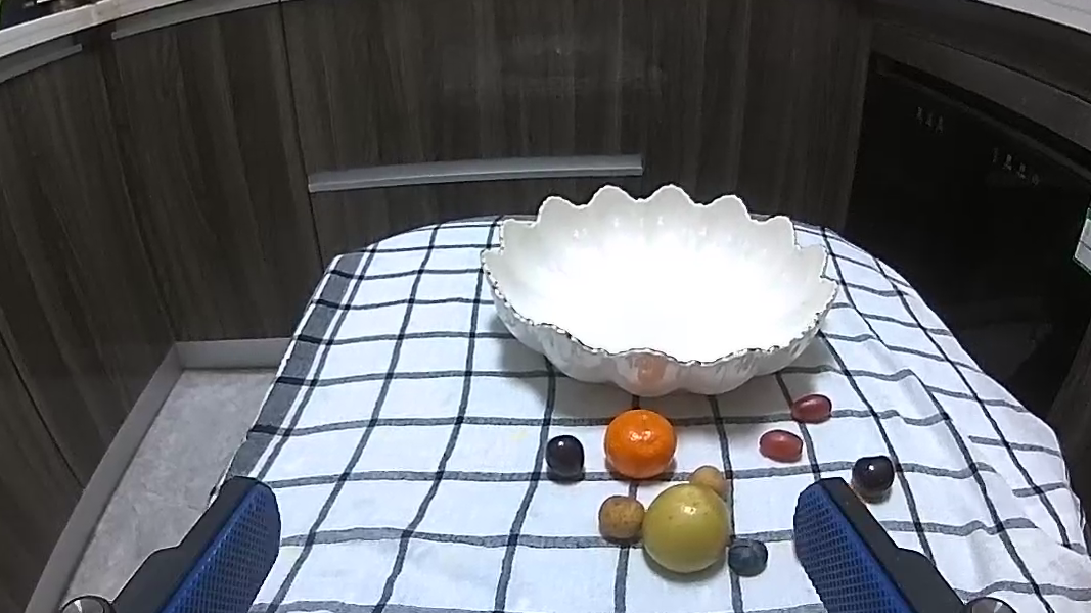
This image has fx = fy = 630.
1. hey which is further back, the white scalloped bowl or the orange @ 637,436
white scalloped bowl
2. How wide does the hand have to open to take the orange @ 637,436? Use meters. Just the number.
0.043
